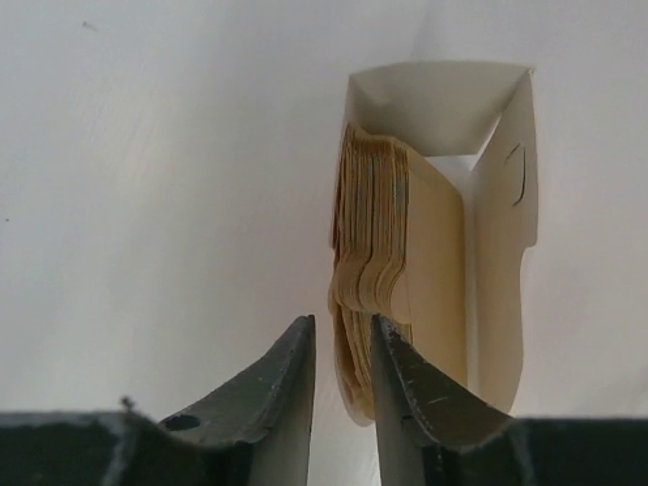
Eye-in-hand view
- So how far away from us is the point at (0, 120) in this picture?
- The depth is 28.2 cm.
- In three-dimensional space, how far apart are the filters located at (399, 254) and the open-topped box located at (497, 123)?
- 6.9 cm or so.
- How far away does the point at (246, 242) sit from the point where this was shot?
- Roughly 26.8 cm from the viewpoint.
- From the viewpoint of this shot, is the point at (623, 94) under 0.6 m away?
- Yes
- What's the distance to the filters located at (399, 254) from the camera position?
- I'd say 16.0 cm.
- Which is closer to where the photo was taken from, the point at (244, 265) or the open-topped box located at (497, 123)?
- It looks like the open-topped box located at (497, 123) is nearer.
